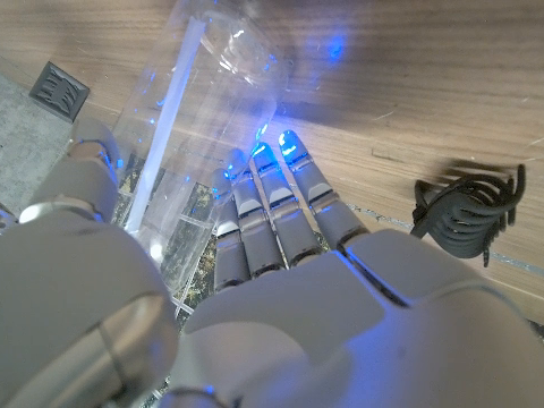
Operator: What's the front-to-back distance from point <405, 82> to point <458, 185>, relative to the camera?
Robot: 2.8 centimetres.
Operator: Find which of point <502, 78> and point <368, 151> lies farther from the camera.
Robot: Point <368, 151>.
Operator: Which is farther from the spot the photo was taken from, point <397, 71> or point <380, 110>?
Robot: Point <380, 110>.
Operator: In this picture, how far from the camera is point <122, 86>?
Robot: 29.4 centimetres.
